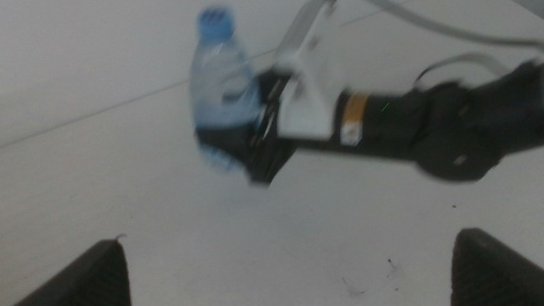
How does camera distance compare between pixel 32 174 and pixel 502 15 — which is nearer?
pixel 32 174

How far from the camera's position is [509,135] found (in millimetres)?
373

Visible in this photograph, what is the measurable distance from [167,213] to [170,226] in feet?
0.060

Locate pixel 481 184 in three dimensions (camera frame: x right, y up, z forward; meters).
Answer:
(0.231, -0.035, 0.589)

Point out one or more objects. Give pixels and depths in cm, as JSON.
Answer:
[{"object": "bottle", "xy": [222, 65], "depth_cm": 46.1}]

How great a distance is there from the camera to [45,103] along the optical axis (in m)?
0.624

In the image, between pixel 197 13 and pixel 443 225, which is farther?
pixel 197 13

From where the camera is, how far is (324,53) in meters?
0.443

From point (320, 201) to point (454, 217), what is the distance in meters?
0.141

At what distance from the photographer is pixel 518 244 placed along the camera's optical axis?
1.754ft

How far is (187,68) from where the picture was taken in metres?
0.695

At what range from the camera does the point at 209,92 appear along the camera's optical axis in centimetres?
47.4

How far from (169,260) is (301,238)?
0.136 m

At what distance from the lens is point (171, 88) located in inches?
28.30

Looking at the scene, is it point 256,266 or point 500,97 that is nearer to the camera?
point 500,97

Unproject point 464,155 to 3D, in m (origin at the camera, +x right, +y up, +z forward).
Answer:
(0.145, -0.002, 0.399)

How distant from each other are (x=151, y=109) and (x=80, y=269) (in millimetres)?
612

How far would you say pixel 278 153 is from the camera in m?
0.473
